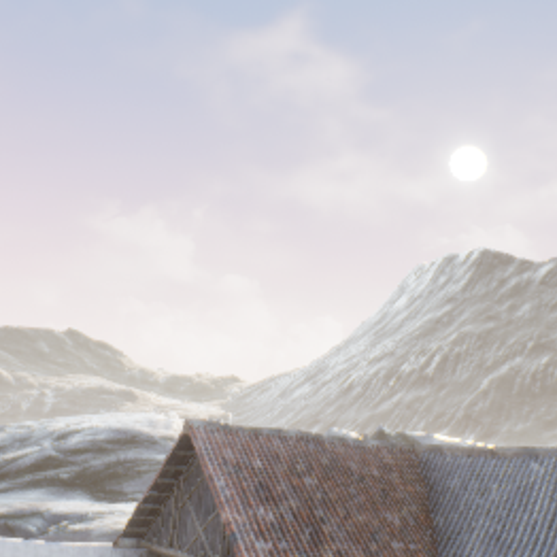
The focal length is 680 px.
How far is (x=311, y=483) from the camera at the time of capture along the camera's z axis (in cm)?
1687

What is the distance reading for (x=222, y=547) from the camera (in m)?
15.4

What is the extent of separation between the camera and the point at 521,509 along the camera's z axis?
661 inches

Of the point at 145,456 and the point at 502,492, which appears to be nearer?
the point at 502,492

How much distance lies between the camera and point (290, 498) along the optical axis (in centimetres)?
1609

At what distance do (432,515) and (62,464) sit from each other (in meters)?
19.0

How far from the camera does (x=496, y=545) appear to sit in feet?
54.1

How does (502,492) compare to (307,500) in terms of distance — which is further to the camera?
(502,492)

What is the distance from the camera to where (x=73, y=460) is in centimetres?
3164

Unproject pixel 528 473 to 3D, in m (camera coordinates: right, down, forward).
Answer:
(6.06, 4.70, 17.51)

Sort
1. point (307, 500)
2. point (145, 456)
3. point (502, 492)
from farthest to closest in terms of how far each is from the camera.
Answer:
1. point (145, 456)
2. point (502, 492)
3. point (307, 500)

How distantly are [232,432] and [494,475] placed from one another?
684cm

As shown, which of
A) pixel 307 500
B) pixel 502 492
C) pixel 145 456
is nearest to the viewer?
pixel 307 500

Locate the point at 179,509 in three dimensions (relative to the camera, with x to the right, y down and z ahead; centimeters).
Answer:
(-245, 552, 1706)

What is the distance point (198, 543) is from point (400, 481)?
5863 mm

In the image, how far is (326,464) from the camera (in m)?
17.9

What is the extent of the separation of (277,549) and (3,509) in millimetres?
15459

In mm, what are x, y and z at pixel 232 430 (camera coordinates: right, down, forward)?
(-1167, 3655, 17021)

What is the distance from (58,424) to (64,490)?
6.75 m

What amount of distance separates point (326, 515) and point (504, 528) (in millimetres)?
4218

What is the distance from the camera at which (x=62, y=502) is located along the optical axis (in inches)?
1073

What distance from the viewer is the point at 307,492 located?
16590 millimetres
